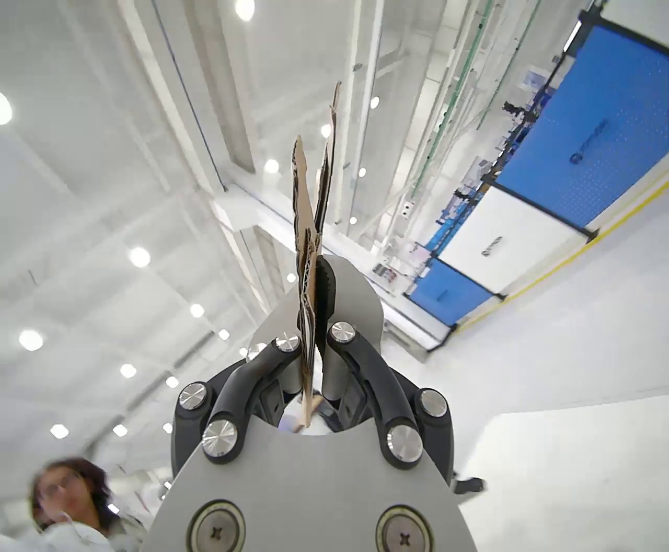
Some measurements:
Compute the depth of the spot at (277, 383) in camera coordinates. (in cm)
Roughly 8.4 centimetres

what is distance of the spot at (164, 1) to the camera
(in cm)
Roughly 232.3 centimetres

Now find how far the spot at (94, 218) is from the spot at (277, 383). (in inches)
Roughly 152.5 inches

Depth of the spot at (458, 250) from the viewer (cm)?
Roughly 341.0 centimetres

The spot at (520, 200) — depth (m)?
Roughly 2.491 metres

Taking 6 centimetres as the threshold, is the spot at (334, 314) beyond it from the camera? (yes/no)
Yes

